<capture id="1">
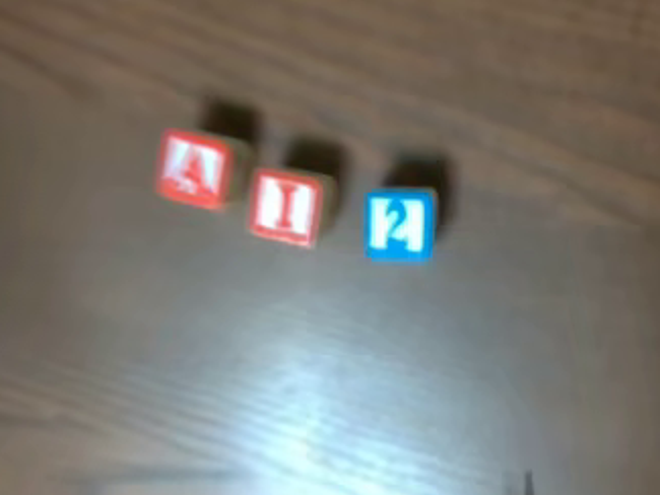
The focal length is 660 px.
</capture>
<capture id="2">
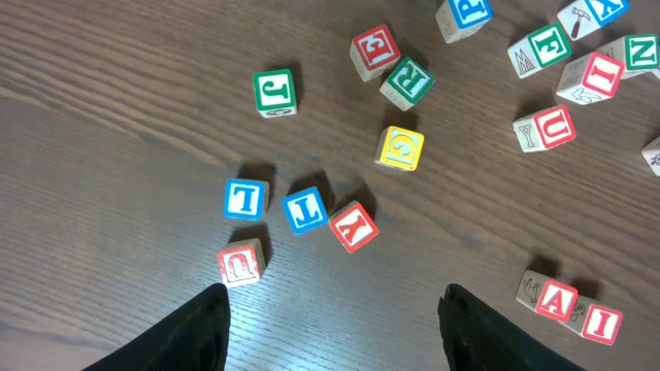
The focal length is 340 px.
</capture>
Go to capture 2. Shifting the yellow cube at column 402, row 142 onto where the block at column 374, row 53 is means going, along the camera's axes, 0.02 meters to the left, 0.07 meters up and 0.00 meters back.
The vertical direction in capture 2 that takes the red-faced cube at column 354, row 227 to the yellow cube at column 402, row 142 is up.
